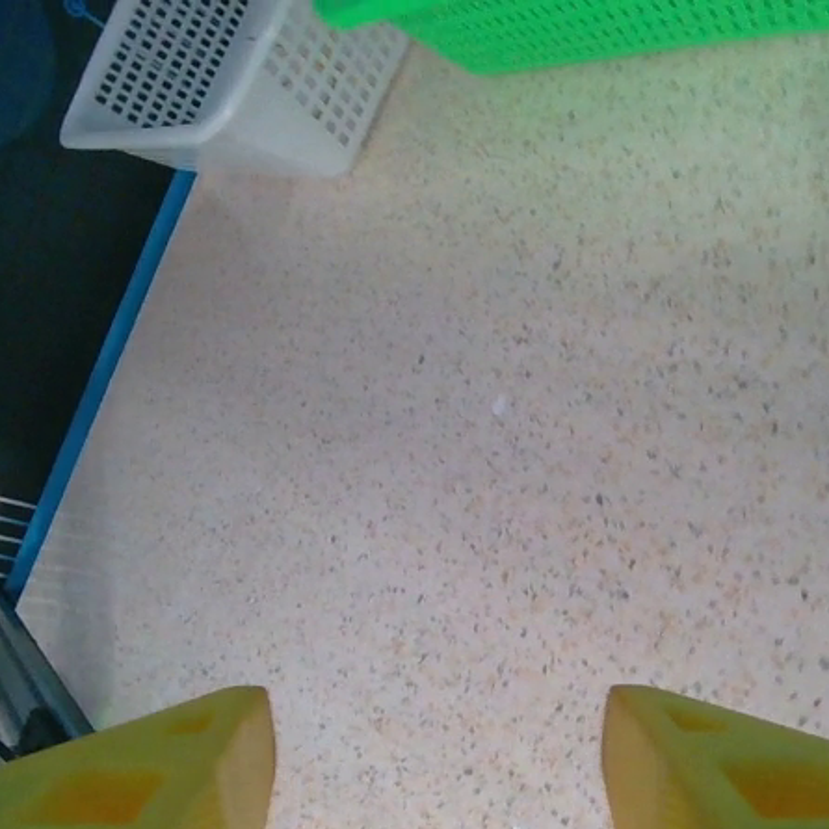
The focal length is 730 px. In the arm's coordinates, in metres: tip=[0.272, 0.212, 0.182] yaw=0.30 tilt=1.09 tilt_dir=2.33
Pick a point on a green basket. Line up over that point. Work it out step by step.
Green basket: pixel (487, 36)
Spot straight below the gripper: (818, 766)
Offset right in the image ~ -0.058 m
Offset up in the image ~ 0.323 m
Image right, in the arm's axes = (cos(yaw), sin(yaw)) = (cos(0.30), sin(0.30)) = (0.955, 0.296)
Image up, in the arm's axes = (-sin(yaw), cos(yaw)) = (-0.296, 0.955)
Move = offset right * image right + offset up * image up = -0.058 * (0.955, 0.296) + 0.323 * (-0.296, 0.955) = (-0.151, 0.291) m
New position = tip + move = (0.272, 0.212) + (-0.151, 0.291) = (0.121, 0.503) m
Distance to move = sqrt((-0.151)**2 + 0.291**2) = 0.328 m
Lined up already (within 0.02 m)? 0.328 >= 0.02, so no
